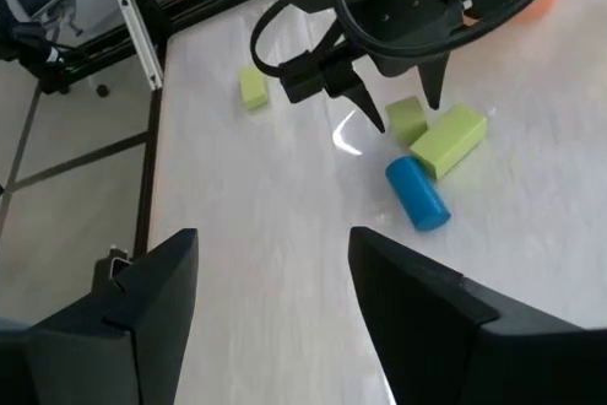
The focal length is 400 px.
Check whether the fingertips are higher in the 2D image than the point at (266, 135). No
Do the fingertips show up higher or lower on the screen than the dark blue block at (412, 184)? Lower
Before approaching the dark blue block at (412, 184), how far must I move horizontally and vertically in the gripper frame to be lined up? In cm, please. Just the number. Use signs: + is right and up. [+13.1, -6.5]
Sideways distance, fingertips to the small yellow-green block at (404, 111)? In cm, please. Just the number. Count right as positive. +13.7
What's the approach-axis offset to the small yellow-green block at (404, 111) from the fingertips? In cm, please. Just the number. 27.6
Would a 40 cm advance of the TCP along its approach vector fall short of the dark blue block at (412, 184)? No
